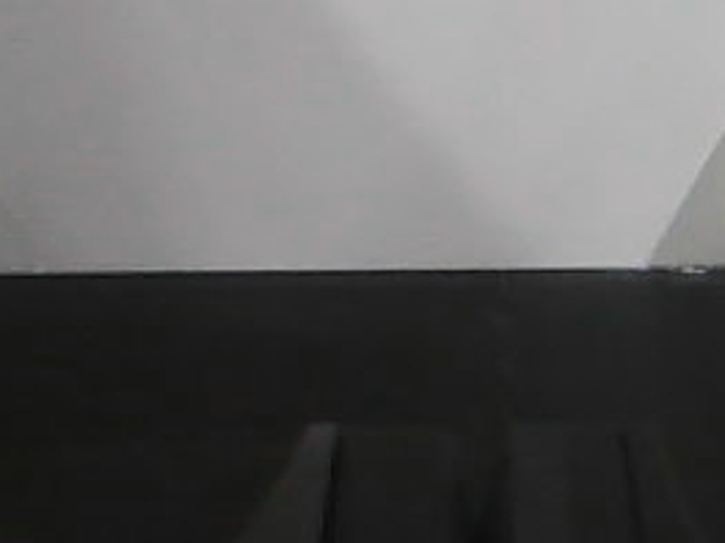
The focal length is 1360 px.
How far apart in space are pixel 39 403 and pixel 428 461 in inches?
25.26

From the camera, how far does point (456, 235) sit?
0.81m

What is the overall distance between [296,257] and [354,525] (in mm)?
727

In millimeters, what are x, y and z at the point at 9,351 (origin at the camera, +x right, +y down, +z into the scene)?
(-191, 42, 768)

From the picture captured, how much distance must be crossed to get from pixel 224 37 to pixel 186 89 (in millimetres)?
39

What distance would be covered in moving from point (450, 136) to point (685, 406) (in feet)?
0.68

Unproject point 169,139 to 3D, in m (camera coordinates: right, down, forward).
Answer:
(-0.110, -0.076, 0.792)

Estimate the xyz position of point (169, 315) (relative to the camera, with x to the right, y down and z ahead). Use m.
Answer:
(-0.109, 0.025, 0.792)

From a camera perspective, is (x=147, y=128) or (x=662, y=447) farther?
(x=147, y=128)

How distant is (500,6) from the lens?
2.427 ft

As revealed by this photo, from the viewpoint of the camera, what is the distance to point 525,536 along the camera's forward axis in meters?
0.09

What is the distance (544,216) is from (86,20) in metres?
0.28

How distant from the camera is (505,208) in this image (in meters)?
0.80

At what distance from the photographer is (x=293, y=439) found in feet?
2.24

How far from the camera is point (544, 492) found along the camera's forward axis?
9.9 centimetres

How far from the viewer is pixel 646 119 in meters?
0.77

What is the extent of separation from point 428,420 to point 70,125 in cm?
27.4

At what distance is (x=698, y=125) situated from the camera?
2.511 ft

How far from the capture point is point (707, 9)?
0.73m
